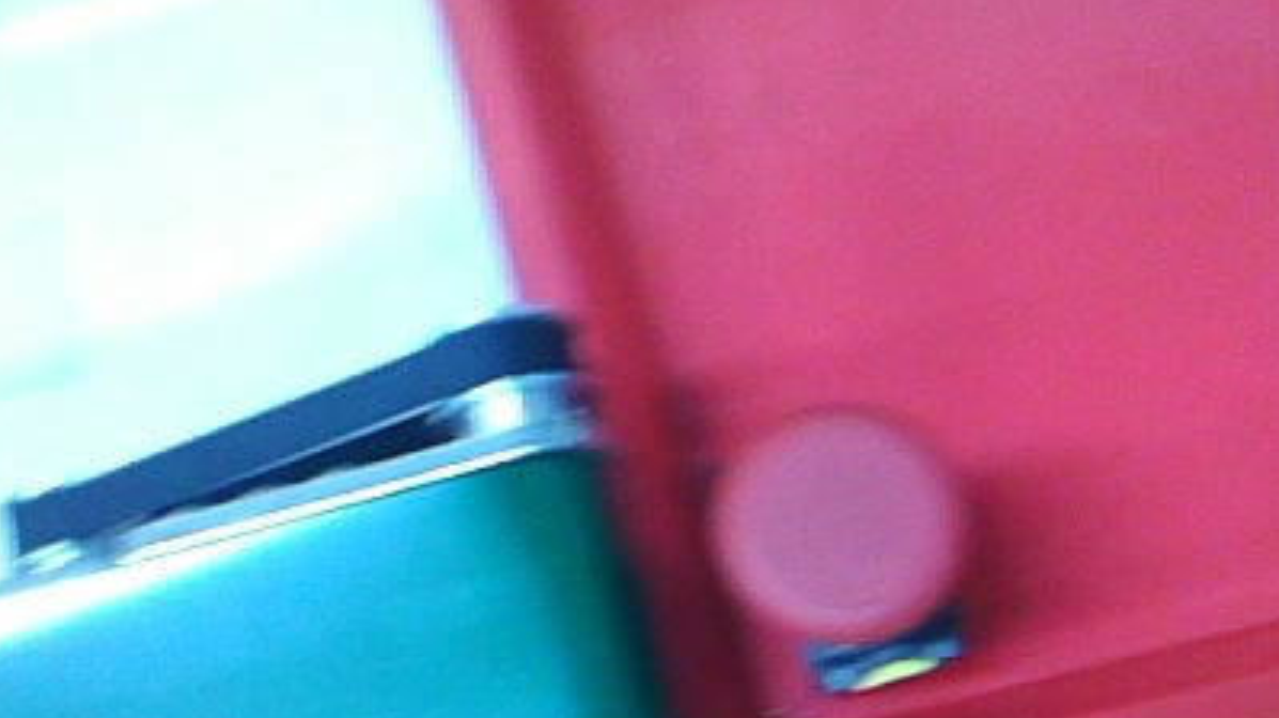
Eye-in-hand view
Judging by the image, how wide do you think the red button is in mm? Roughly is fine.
The red button is approximately 37 mm in width.

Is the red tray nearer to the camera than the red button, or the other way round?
Between the red button and the red tray, the one more in the foreground is the red button.

